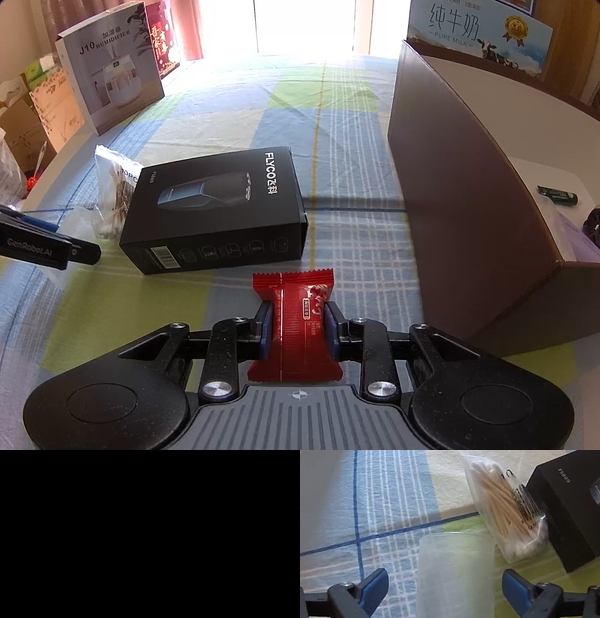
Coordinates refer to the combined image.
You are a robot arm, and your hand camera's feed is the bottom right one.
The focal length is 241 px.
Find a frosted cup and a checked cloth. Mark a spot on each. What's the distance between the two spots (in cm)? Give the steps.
Frosted cup: at (455, 583), depth ≈ 16.5 cm
Checked cloth: at (386, 471), depth ≈ 21.4 cm
Difference in the image plane ≈ 10.8 cm
Depth difference = 21.4 - 16.5 = 4.9 cm
Distance = √(difference in the image plane² + depth difference²) = √(10.8² + 4.9²) = 11.9 cm
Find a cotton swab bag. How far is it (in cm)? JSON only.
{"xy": [506, 503], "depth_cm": 15.9}
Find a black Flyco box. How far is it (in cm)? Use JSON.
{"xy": [598, 499], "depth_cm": 14.5}
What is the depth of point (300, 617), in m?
0.07
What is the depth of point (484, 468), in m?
0.16
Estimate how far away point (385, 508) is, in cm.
19.6
